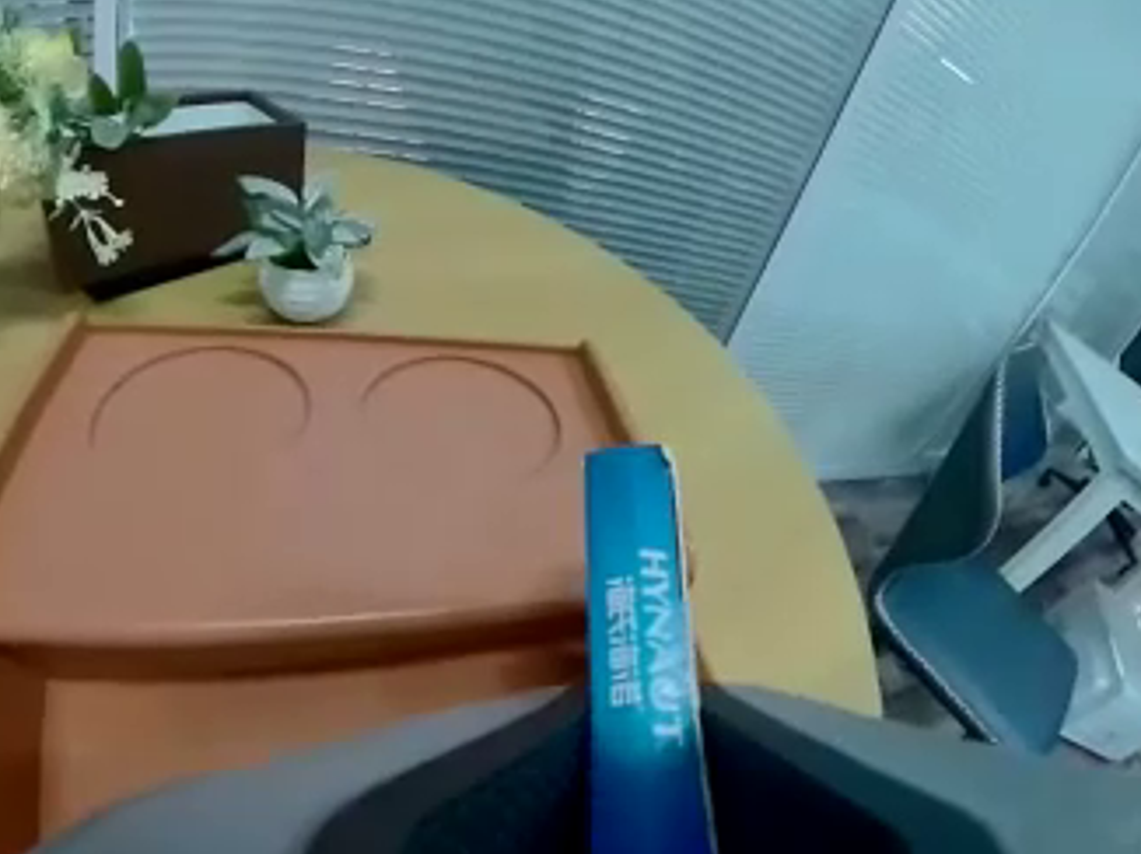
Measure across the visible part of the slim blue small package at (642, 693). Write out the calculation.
Actual span ≈ 2.2 cm
Opposite edges: (590, 694), (699, 693)
Span in pixels = sqrt((699 - 590)^2 + (694 - 693)^2) = 109 px
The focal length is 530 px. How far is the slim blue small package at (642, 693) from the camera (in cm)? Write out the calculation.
Depth = focal length * actual span / span in pixels = 530 * 2.2 / 109 = 10.7 cm
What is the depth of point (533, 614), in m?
0.163
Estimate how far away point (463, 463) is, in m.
0.196
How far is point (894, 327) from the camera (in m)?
1.325
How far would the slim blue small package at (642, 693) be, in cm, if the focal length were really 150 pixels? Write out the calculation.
Depth = focal length * actual span / span in pixels = 150 * 2.2 / 109 = 3.0 cm
